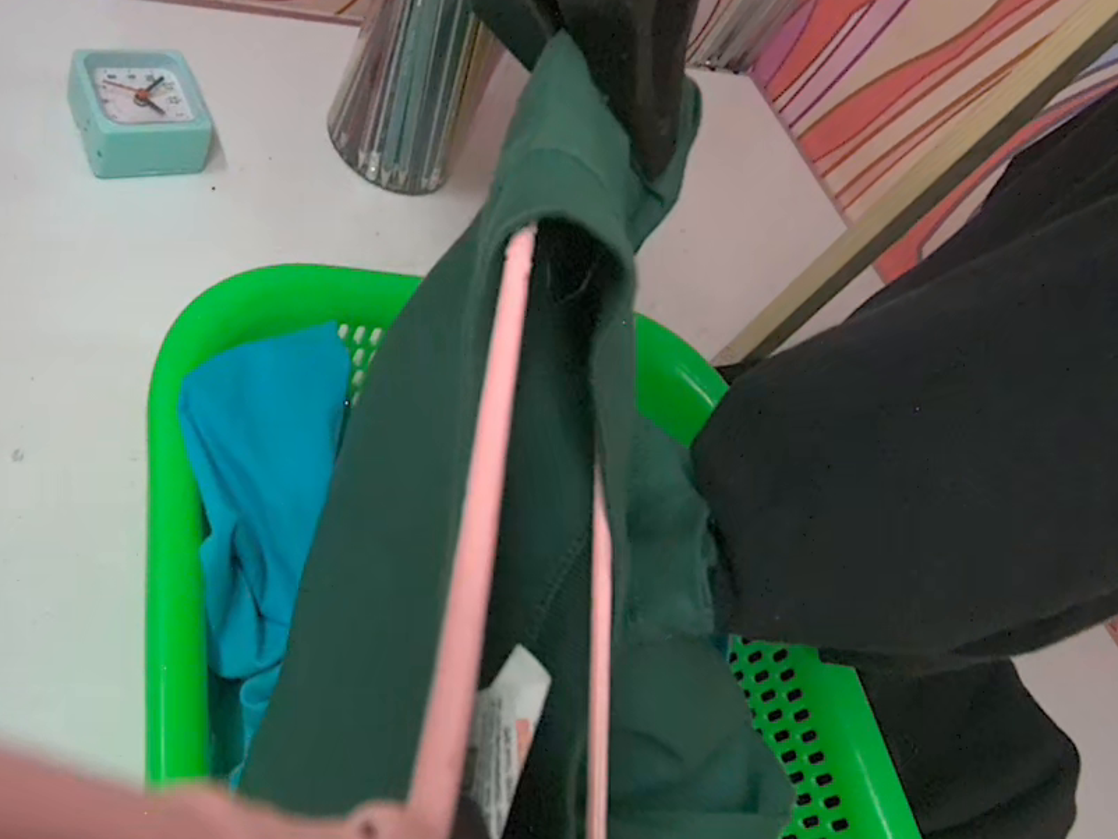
Prompt: I'm about to grab the small clock near (x=137, y=101). How wide is it? Roughly is fine.
Response: Approximately 3 inches.

